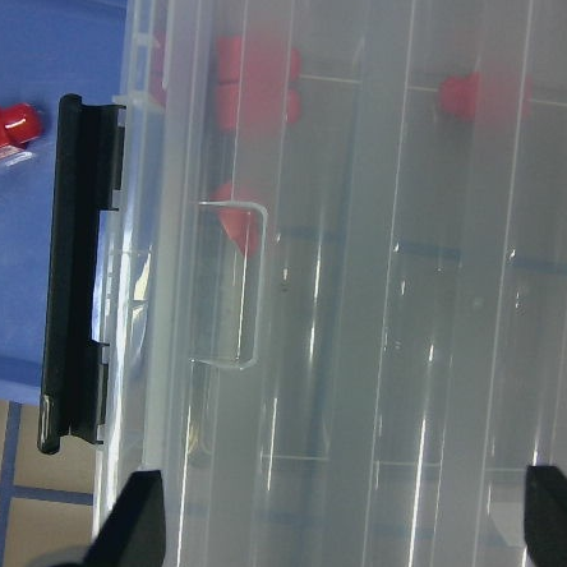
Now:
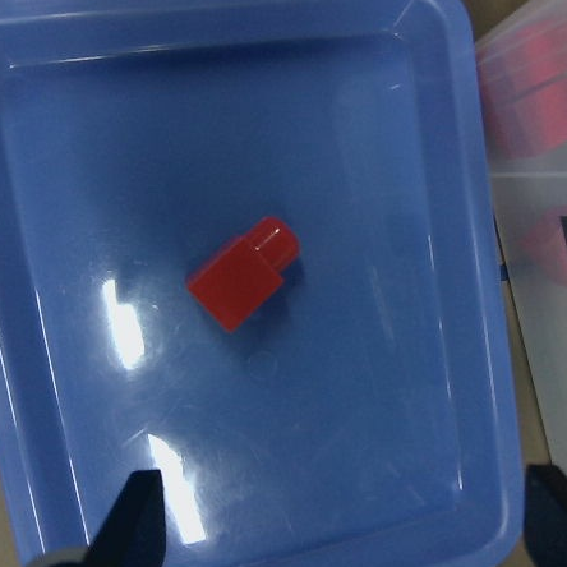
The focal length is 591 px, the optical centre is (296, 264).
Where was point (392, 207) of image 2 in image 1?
hidden
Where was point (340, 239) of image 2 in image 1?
hidden
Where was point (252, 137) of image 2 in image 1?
[39, 52]
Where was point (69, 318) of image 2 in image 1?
out of view
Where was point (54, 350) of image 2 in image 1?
out of view
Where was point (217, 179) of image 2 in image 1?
[6, 69]
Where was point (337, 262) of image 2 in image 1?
hidden
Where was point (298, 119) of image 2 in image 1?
[73, 53]
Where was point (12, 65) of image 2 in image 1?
out of view
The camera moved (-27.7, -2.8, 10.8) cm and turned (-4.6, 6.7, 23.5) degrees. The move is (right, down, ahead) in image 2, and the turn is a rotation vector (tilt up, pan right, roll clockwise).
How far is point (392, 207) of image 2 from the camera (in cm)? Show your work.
Match in image 1: hidden, so can't triangulate
Depth by eye ≈ 31.8 cm
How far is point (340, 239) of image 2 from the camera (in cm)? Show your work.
Match in image 1: hidden, so can't triangulate
Depth by eye ≈ 31.5 cm
